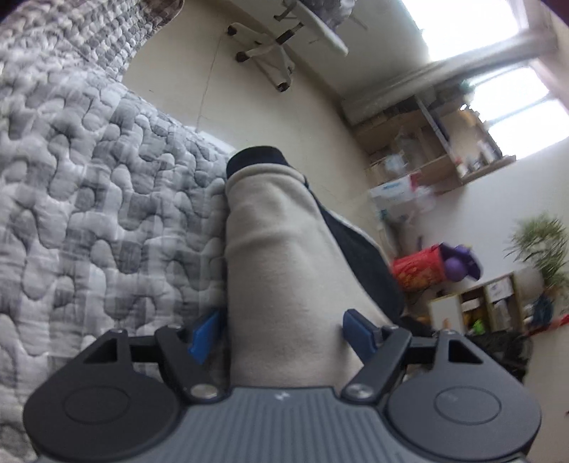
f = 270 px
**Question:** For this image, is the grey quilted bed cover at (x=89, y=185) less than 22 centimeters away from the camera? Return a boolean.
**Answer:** true

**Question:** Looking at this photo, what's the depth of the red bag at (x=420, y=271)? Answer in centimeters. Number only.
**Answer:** 152.4

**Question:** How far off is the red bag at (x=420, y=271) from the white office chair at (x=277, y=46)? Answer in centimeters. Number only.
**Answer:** 160.4

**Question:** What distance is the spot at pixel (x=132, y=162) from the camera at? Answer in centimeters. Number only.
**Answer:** 13.9

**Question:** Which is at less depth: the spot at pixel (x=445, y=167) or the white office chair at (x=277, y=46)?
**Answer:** white office chair at (x=277, y=46)

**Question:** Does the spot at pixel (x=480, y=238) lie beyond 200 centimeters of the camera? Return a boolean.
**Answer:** false

